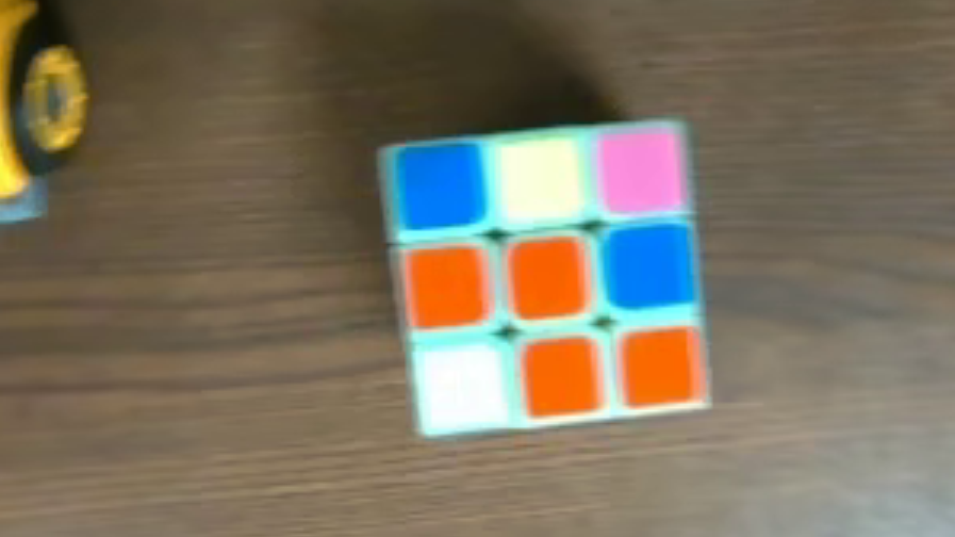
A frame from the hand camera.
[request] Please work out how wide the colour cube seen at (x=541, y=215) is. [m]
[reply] 0.057
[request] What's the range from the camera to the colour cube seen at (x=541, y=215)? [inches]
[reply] 7.7
